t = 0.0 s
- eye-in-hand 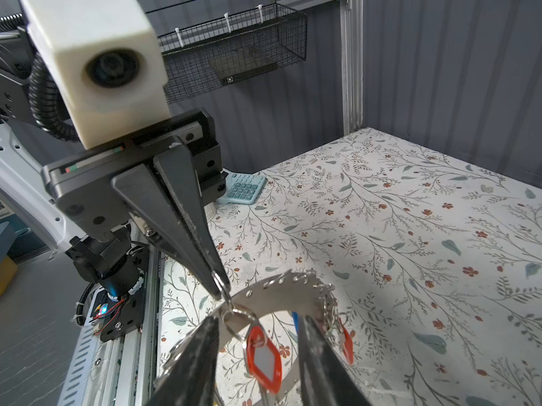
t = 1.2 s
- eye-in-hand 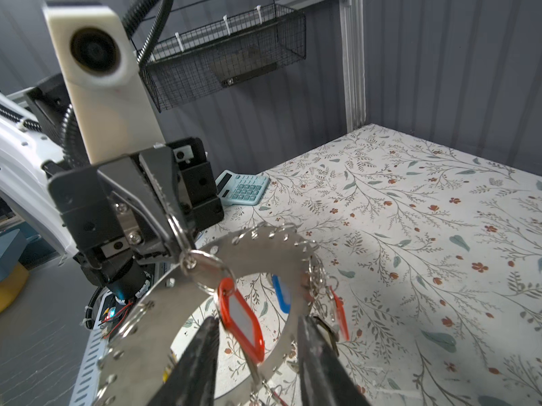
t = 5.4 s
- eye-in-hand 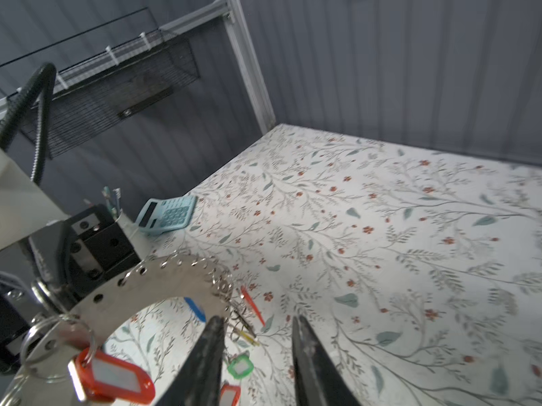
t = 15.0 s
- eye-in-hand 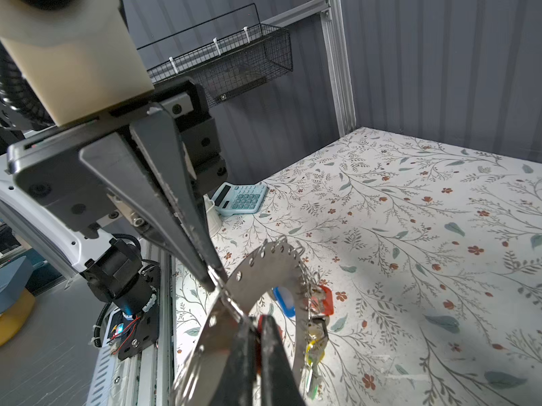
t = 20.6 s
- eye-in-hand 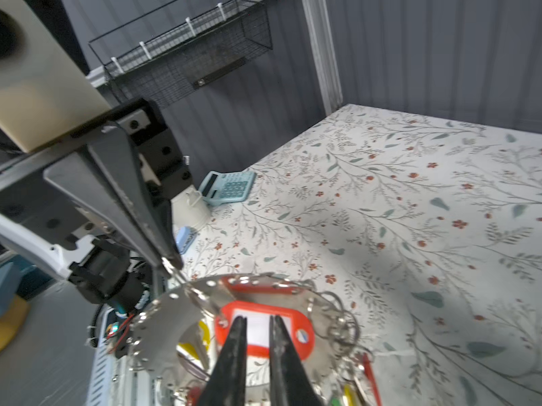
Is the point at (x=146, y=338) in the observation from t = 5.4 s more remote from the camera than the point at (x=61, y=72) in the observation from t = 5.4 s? no
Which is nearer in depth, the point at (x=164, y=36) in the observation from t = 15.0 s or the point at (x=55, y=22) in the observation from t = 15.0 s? point at (x=55, y=22) in the observation from t = 15.0 s
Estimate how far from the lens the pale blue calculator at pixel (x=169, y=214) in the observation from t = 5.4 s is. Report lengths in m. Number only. 0.613
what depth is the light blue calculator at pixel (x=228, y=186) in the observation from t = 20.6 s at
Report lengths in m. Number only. 0.638
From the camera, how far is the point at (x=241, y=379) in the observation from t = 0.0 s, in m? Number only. 0.298
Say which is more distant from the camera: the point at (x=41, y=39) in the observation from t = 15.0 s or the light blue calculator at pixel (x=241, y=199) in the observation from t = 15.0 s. light blue calculator at pixel (x=241, y=199) in the observation from t = 15.0 s
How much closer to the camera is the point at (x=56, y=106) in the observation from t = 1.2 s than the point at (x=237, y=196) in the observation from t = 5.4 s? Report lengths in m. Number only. 0.426
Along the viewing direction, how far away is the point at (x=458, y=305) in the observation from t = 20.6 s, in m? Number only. 0.281
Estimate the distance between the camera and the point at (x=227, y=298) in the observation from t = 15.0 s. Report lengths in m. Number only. 0.099
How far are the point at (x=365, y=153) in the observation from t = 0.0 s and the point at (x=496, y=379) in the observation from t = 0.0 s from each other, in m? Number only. 0.513
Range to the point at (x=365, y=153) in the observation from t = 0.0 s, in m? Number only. 0.665
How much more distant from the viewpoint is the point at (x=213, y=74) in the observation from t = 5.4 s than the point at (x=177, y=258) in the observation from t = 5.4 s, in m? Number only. 0.584
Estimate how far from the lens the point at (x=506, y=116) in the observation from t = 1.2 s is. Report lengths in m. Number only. 0.466
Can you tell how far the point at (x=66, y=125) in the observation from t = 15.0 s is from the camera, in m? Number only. 0.107
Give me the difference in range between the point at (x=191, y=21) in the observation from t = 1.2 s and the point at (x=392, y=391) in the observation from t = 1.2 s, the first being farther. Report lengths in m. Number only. 0.276
